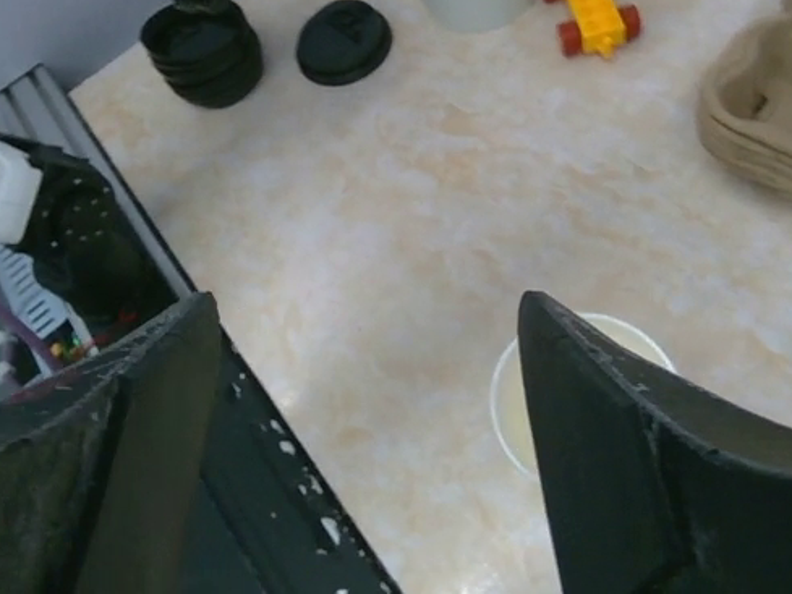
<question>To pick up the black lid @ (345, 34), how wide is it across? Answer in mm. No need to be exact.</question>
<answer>84 mm</answer>
